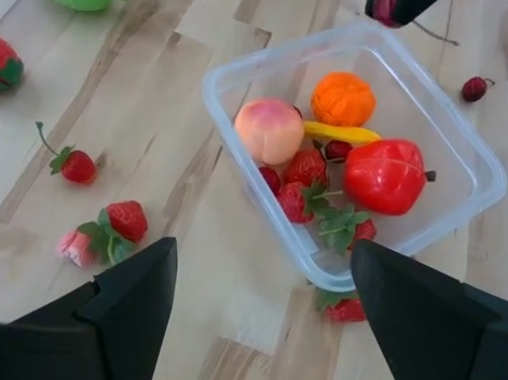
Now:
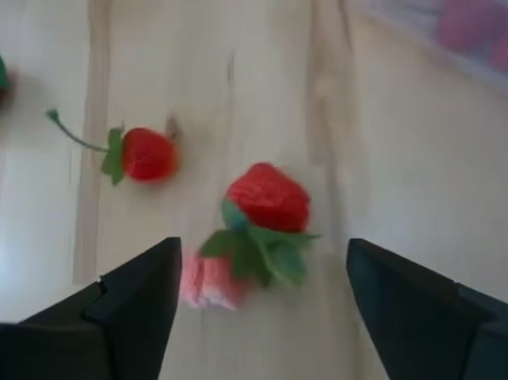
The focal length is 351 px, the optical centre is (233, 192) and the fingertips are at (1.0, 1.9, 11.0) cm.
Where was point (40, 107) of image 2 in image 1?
[30, 107]
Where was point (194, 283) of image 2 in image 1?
[66, 242]
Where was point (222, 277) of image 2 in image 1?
[83, 246]
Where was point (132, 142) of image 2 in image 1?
[74, 157]
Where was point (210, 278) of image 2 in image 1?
[76, 243]
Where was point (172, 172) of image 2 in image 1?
[88, 183]
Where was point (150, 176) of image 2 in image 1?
[74, 179]
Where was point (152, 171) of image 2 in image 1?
[77, 177]
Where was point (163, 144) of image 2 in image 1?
[91, 167]
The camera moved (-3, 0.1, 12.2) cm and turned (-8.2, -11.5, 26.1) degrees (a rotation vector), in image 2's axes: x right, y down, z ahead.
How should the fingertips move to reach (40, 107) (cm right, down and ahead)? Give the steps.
Same point in image 1: (30, 107)
Lens distortion: small
Without the rotation = (30, 107) rotated by (8.2, 11.5, -26.1) degrees = (84, 142)
Disparity in x = 84 − 40 = 44 px
Pixels from centre = 84 − 233 = -149 px
Depth = (focal length × move right − pixels from centre × move ahead) / disparity = (351 × (-3) − (-149) × 12.2) / 44 = (-1053 − (-1817.8)) / 44 = 764.8 / 44 = 17.4 cm
Right of the camera ≈ -9.7 cm
Down from the camera ≈ -4.3 cm
From the fingertips = (right, down, depth) − fingertips = (-9.7, -4.3, 17.4) − (1.0, 1.9, 11.0) = (-10.7, -6.2, 6.4) cm
Between the fingers? no
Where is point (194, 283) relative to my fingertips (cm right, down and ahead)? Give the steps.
Same point in image 1: (66, 242)
Lens distortion: small
Without the rotation = (66, 242) rotated by (8.2, 11.5, -26.1) degrees = (170, 239)
Disparity in y = 239 − 283 = -44 px
Pixels from centre = 239 − 192 = 47 px
Depth = (focal length × move down − pixels from centre × move ahead) / disparity = (351 × 0.1 − 47 × 12.2) / (-44) = (35.1 − 573.4) / (-44) = -538.3 / (-44) = 12.2 cm
Right of the camera = (x − centre x) × depth / focal length = (194 − 233) × 12.2 / 351 = -1.4 cm
Down from the camera = (y − centre y) × depth / focal length = (283 − 192) × 12.2 / 351 = 3.2 cm
From the fingertips = (right, down, depth) − fingertips = (-1.4, 3.2, 12.2) − (1.0, 1.9, 11.0) = (-2.4, 1.3, 1.2) cm
Between the fingers? maybe
